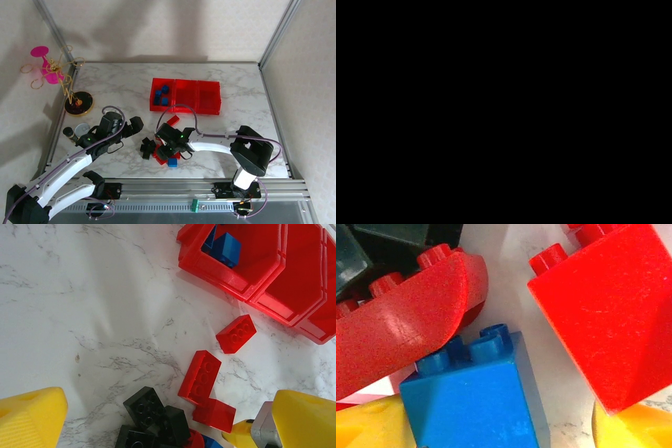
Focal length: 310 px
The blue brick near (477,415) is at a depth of 7.9 cm.
